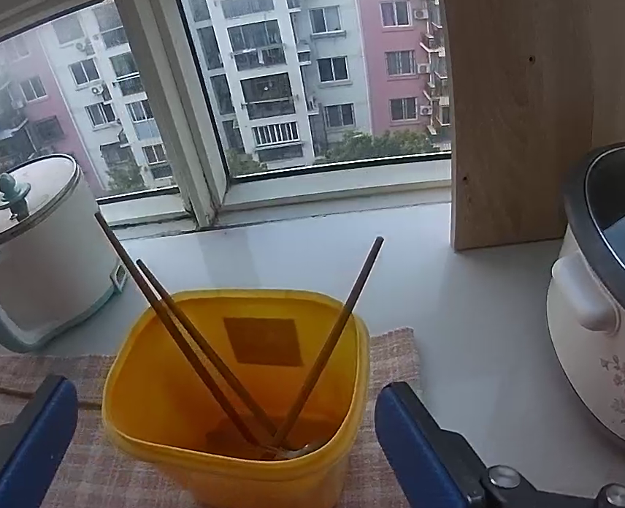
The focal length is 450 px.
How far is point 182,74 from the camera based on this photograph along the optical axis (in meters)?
0.46

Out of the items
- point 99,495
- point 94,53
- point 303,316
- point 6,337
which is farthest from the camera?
point 94,53

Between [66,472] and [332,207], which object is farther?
[332,207]

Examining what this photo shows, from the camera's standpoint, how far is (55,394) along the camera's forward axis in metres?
0.10

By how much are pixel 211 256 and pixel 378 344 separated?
0.24 m

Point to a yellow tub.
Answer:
(255, 453)

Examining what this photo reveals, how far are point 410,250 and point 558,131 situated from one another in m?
0.22

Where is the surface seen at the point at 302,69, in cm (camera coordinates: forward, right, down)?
(50.8, -0.5, -22.0)

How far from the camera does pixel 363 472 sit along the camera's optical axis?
0.32 metres

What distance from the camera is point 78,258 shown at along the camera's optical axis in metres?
0.43

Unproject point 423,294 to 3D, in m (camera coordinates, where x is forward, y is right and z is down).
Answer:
(0.450, 0.114, 0.041)

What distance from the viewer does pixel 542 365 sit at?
36.7 cm

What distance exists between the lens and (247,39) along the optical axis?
0.48 m

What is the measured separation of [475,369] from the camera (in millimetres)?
375

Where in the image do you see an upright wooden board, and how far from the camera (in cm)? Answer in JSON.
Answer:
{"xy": [584, 58], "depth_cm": 37.5}

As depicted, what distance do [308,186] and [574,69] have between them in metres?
0.36

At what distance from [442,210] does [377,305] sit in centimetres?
17.4

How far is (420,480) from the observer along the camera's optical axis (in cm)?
9.3

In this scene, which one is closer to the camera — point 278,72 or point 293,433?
point 293,433
